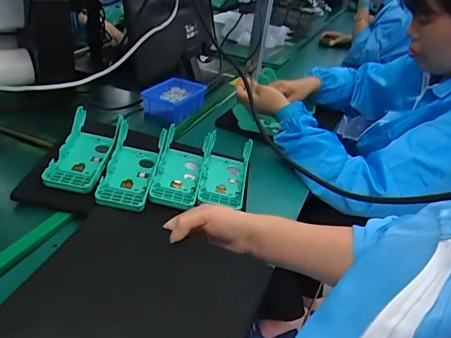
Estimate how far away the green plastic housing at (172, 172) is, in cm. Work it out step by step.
Edges: (173, 124), (154, 203)
Physical size: about 13.6 cm
Size in the image = sqrt((173 - 154)^2 + (203 - 124)^2) = 81 px
Focal length: about 380 px
Depth = focal length * physical size / size in the image = 380 * 13.6 / 81 = 63.8 cm
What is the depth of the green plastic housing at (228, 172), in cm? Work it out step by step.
Edges: (215, 130), (204, 203)
Physical size: about 13.0 cm
Size in the image = sqrt((215 - 204)^2 + (203 - 130)^2) = 74 px
Depth = focal length * physical size / size in the image = 380 * 13.0 / 74 = 66.8 cm
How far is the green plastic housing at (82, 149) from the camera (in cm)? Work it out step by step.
Edges: (121, 116), (79, 193)
Physical size: about 14.3 cm
Size in the image = sqrt((121 - 79)^2 + (193 - 116)^2) = 88 px
Depth = focal length * physical size / size in the image = 380 * 14.3 / 88 = 61.8 cm
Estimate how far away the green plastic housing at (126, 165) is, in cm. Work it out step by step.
Edges: (126, 120), (99, 204)
Physical size: about 14.3 cm
Size in the image = sqrt((126 - 99)^2 + (204 - 120)^2) = 88 px
Depth = focal length * physical size / size in the image = 380 * 14.3 / 88 = 61.8 cm
